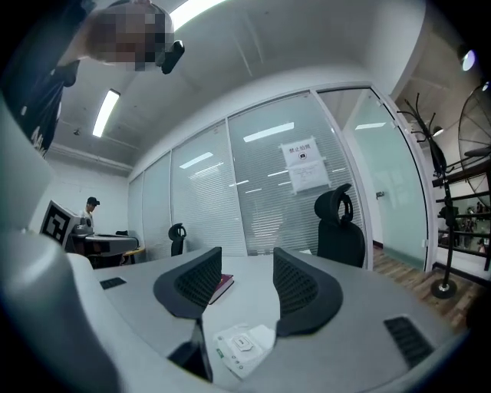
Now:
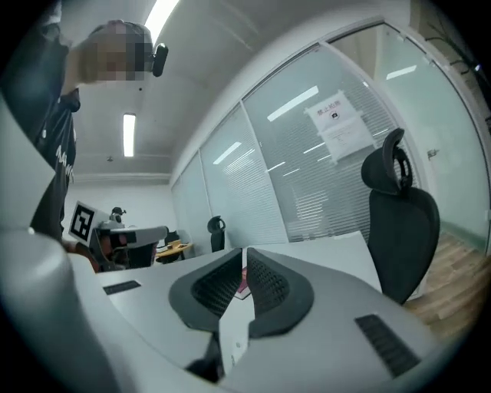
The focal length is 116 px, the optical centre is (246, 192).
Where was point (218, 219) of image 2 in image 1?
[179, 226]
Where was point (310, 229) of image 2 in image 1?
[266, 246]
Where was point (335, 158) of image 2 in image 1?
[296, 190]
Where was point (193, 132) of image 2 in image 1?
[170, 130]
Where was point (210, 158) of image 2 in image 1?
[179, 161]
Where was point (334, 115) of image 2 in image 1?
[302, 155]
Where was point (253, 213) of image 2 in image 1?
[215, 224]
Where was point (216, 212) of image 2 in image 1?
[176, 217]
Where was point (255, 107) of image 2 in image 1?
[237, 128]
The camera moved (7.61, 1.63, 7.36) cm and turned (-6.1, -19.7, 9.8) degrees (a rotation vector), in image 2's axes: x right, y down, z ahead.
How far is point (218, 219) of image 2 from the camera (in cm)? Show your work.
Same point in image 1: (179, 226)
Lens distortion: too large to triangulate
Depth by eye ≈ 124.2 cm
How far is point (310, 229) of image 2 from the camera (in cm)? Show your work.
Same point in image 1: (266, 246)
Lens distortion: too large to triangulate
Depth by eye ≈ 80.4 cm
